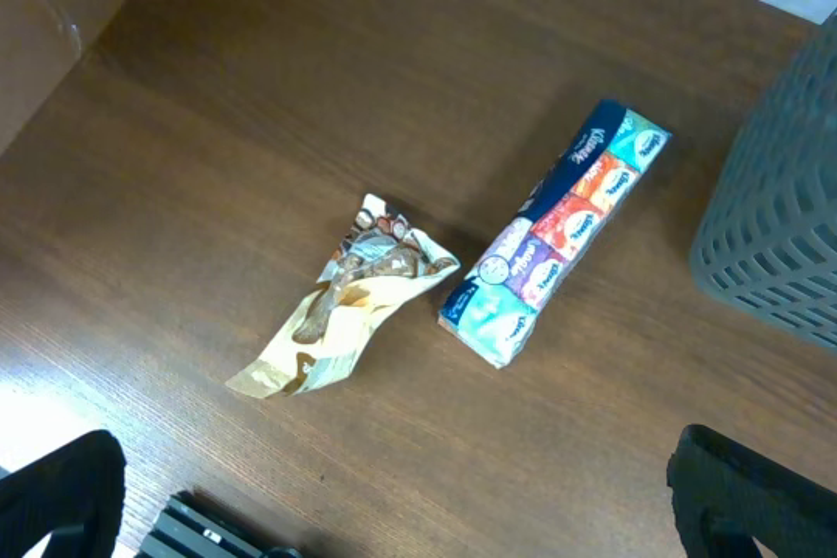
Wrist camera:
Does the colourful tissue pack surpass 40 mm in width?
Yes.
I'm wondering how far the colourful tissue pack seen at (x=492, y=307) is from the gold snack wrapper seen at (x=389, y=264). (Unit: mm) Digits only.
95
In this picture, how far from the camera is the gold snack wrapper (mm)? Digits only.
437
